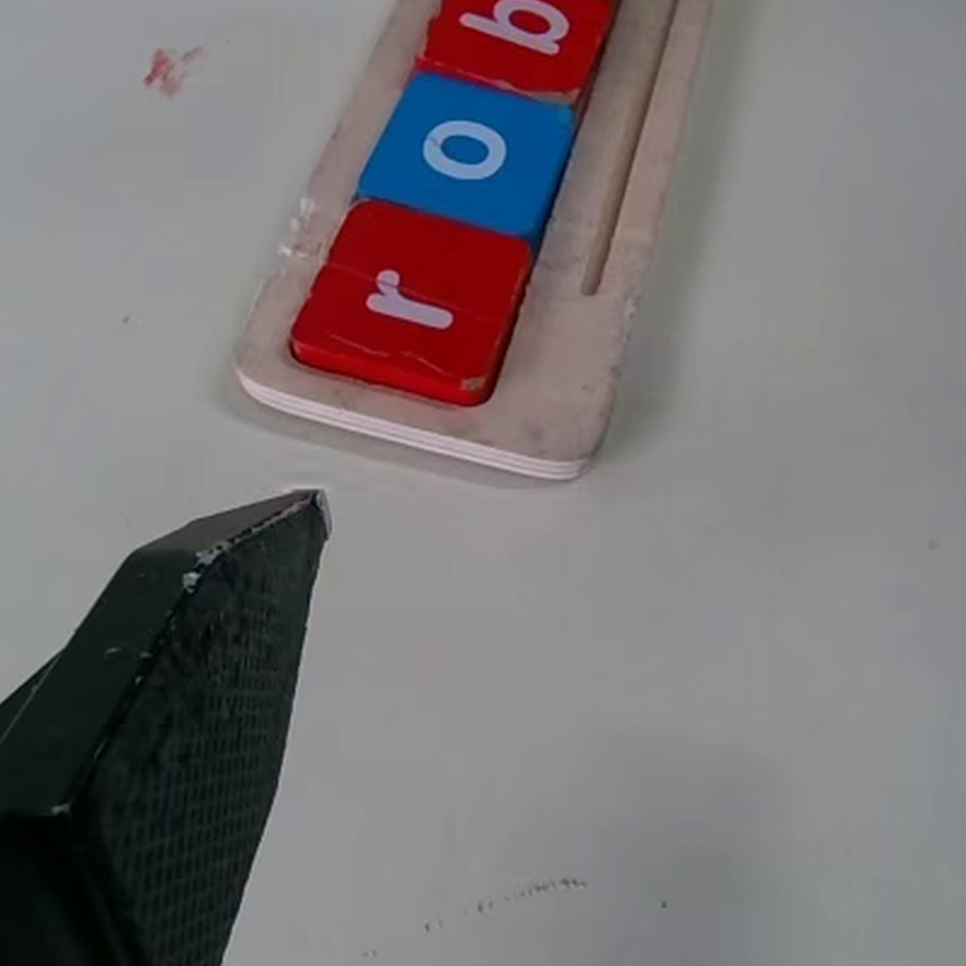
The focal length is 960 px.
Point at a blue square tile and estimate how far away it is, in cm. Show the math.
Position in the image: (466, 151)
Opposite edges: (386, 133), (560, 177)
Apparent size = sqrt((560 - 386)**2 + (177 - 133)**2) = 179 px
Physical size ~ 3.1 cm
Depth = focal length * physical size / apparent size = 960 * 3.1 / 179 = 16.6 cm
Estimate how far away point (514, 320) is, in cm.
15.5
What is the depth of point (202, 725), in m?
0.070
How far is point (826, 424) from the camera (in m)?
0.158
